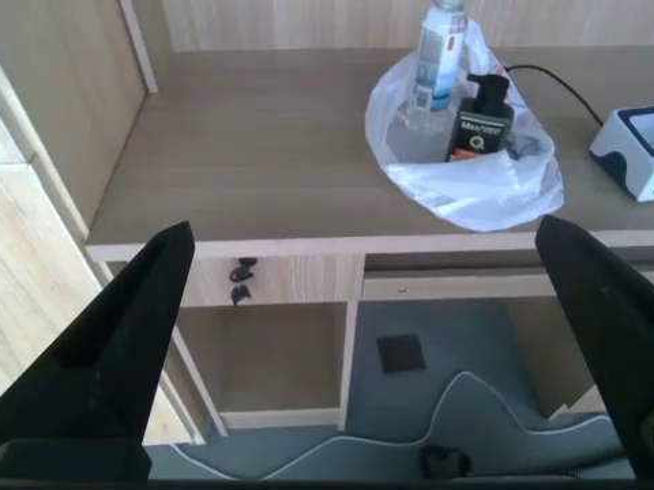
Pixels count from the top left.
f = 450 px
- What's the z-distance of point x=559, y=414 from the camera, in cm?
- About 99 centimetres.
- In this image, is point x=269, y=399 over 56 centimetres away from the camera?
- Yes.
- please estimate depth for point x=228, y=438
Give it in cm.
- About 97 centimetres.
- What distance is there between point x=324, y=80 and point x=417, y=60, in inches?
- About 7 inches.
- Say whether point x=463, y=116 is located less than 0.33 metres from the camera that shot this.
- No.
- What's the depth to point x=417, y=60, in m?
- About 0.57 metres.
